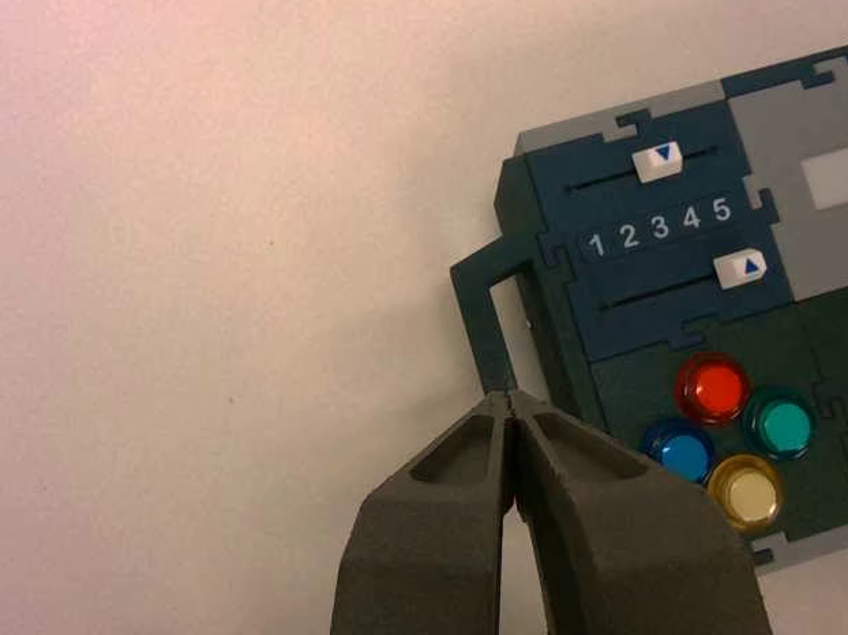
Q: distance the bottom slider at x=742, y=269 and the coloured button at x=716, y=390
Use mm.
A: Roughly 53 mm
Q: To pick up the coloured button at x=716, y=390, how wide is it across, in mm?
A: Roughly 32 mm
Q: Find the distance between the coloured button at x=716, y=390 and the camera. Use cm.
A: Roughly 25 cm
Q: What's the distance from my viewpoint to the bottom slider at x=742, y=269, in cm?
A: Roughly 25 cm
